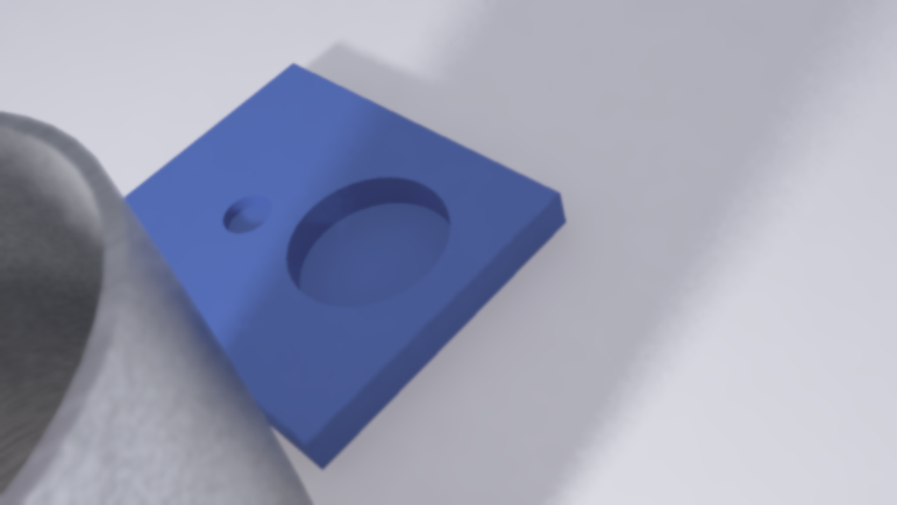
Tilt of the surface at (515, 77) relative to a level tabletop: 0 degrees
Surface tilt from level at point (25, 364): 87 degrees
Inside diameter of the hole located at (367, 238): 4 centimeters
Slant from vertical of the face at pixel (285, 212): 90 degrees
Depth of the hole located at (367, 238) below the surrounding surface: 1 centimeter
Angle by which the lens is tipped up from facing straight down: 43 degrees
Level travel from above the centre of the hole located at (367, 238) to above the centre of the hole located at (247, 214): 4 centimeters
